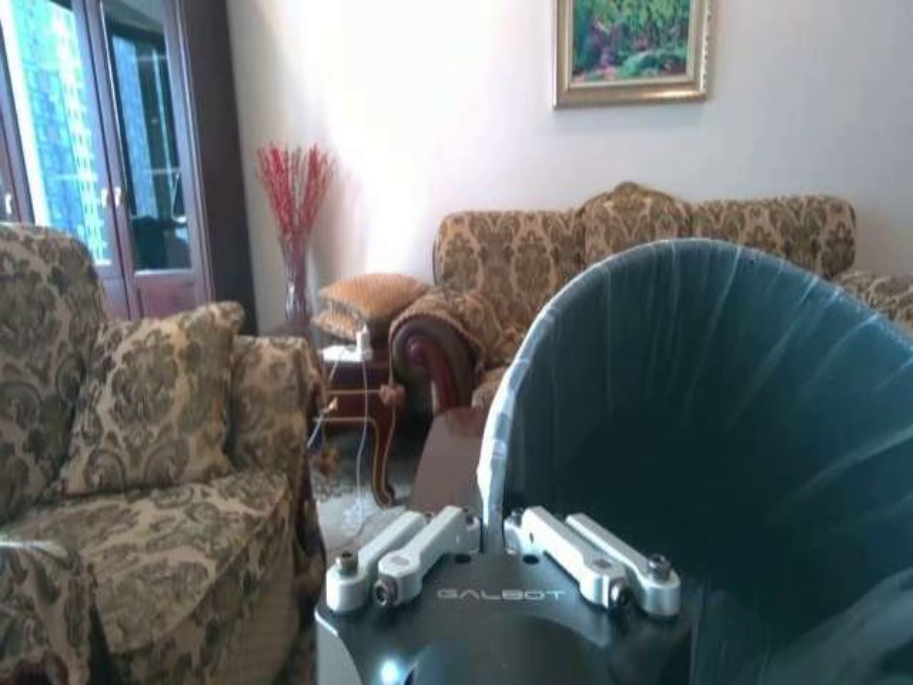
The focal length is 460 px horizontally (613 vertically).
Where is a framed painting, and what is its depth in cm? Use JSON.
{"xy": [622, 50], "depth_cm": 247.5}
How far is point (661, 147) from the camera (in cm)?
253.0
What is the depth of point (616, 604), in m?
0.122
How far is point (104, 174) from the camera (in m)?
2.307
